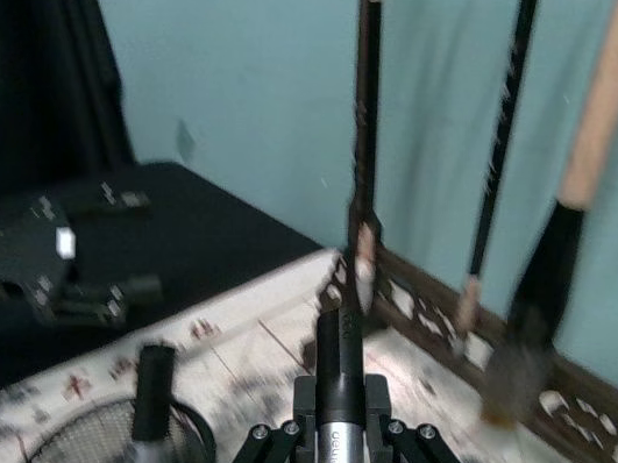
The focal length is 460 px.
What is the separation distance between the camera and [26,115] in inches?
31.86

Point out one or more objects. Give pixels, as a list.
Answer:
- marker (339, 356)

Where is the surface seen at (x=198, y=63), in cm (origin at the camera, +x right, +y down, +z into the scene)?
(-14.4, -21.9, 60.6)

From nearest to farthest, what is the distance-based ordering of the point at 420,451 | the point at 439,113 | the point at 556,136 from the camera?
the point at 420,451 < the point at 556,136 < the point at 439,113

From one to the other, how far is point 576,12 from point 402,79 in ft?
0.48

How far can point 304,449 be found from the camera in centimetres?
14.0

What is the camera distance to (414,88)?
14.93 inches

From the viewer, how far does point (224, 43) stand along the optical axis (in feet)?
1.80

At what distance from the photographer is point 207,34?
0.56m

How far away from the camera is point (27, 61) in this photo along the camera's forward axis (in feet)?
2.58

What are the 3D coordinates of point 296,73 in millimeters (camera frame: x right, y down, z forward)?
(-13, -163, 478)

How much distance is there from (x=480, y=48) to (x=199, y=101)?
419 millimetres

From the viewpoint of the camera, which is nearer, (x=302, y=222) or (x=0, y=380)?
(x=0, y=380)

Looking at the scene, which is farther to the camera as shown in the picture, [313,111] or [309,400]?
[313,111]

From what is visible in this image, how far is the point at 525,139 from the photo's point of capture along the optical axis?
0.31 meters

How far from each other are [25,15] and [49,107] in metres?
0.15

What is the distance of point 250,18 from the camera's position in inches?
19.53

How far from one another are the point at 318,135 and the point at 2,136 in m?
0.62
